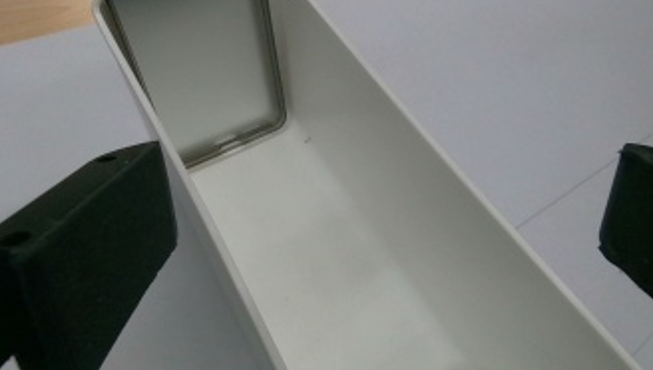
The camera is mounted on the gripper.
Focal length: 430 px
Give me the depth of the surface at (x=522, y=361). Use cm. Approximately 17.1 cm.
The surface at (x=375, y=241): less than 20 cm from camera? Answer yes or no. No.
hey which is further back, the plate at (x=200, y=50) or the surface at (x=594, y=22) The surface at (x=594, y=22).
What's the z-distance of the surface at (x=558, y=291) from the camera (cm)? Approximately 14.0 cm.
